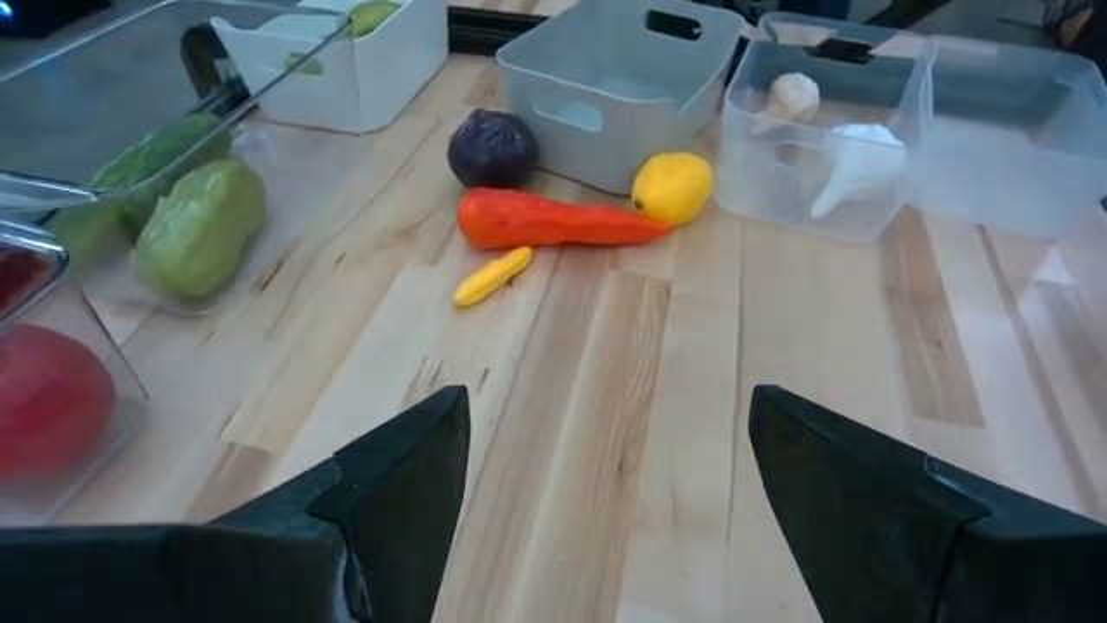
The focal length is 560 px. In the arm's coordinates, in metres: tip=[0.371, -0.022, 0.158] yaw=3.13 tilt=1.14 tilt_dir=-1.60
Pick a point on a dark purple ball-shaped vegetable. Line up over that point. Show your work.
Dark purple ball-shaped vegetable: pixel (493, 146)
Going straight down, the gripper lands: below the picture
Gap right in the picture ≈ -0.052 m
Gap up in the picture ≈ 0.295 m
Picture right, in the arm's axes = (cos(yaw), sin(yaw)) = (cos(3.13), sin(3.13)) = (-1.000, 0.012)
Picture up, in the arm's axes = (-sin(yaw), cos(yaw)) = (-0.012, -1.000)
Move = gap right * picture right + gap up * picture up = -0.052 * (-1.000, 0.012) + 0.295 * (-0.012, -1.000) = (0.048, -0.296) m
Target = tip + move = (0.371, -0.022) + (0.048, -0.296) = (0.419, -0.318) m
Distance to move = sqrt(0.048^2 + (-0.296)^2) = 0.300 m
Lined up already (within 0.02 m)? 0.300 >= 0.02, so no
